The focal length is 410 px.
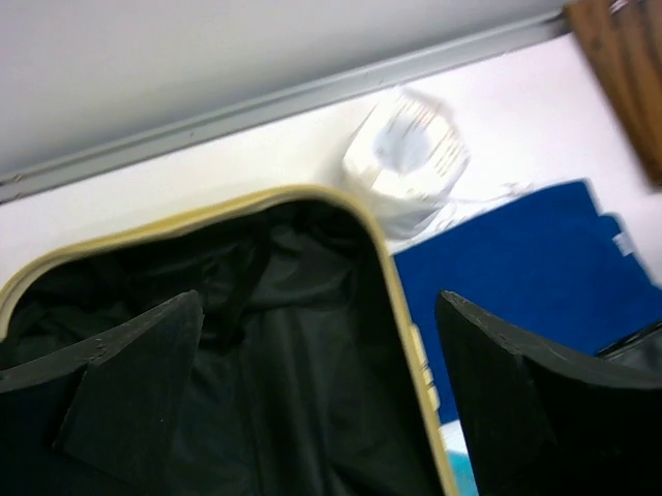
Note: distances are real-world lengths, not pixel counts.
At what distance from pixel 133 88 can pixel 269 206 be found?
268mm

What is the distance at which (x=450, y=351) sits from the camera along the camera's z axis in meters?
0.133

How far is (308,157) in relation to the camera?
1.734 feet

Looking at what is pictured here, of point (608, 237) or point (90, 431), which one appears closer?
point (90, 431)

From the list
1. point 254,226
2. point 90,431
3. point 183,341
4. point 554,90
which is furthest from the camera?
point 554,90

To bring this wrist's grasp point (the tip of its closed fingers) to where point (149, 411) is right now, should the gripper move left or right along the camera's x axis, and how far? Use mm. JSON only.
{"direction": "left", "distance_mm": 43}

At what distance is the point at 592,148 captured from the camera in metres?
0.508

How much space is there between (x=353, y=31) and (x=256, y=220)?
0.292 m

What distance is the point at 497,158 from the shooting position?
1.682 ft

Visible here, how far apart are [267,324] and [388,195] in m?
0.197

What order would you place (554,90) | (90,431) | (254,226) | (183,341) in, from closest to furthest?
(90,431) < (183,341) < (254,226) < (554,90)

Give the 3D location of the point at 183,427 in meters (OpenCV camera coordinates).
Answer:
(-0.165, 0.195, 0.439)

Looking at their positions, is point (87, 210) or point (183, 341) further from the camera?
point (87, 210)

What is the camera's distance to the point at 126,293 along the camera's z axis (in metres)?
0.451

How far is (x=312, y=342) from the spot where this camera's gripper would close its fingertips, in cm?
31.9

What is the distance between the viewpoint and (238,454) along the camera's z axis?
0.439 metres

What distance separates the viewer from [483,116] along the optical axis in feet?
1.734

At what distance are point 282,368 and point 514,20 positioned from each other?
0.570 m

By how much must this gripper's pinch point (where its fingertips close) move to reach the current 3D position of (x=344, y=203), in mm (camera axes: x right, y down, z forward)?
(16, -62, 240)

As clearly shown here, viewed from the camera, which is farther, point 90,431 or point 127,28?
point 127,28

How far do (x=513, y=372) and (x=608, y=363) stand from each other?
1.8cm

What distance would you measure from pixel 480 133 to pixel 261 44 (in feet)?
0.985

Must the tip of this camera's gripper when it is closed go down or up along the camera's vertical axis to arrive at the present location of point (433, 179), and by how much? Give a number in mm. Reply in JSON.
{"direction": "up", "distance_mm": 88}

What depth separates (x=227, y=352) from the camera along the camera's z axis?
46.3 centimetres

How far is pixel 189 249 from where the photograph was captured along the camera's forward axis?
450mm

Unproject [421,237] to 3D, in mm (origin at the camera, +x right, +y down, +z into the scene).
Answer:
(105, -14, 494)

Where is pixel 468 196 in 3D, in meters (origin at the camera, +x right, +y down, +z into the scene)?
(0.165, -0.064, 0.503)
